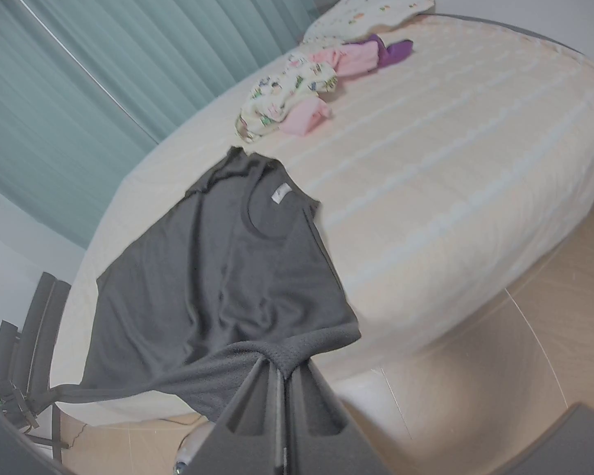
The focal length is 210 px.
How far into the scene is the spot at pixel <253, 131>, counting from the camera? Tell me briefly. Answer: The depth of the spot at pixel <253, 131> is 44.2 centimetres.
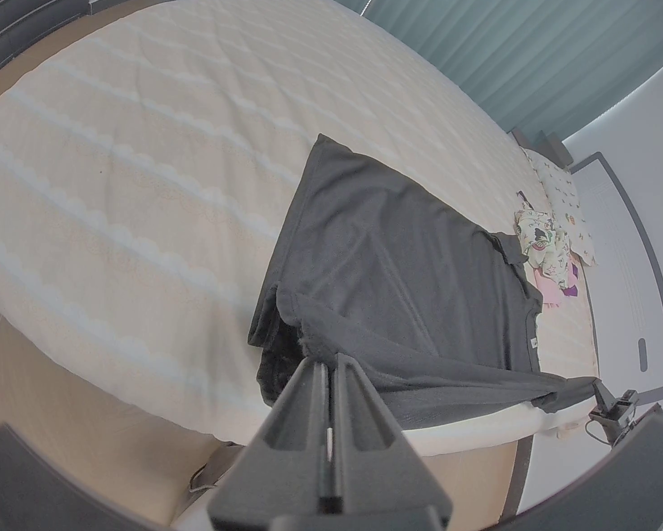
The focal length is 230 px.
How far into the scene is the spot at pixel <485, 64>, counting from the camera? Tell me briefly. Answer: The depth of the spot at pixel <485, 64> is 97.3 centimetres.
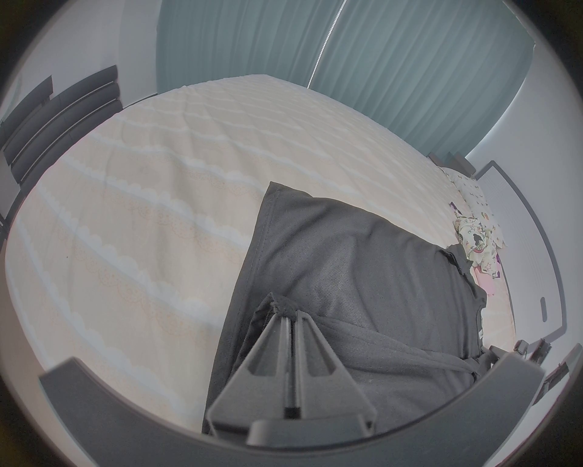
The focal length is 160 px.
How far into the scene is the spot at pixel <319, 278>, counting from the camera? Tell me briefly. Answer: The depth of the spot at pixel <319, 278> is 15.0 centimetres.
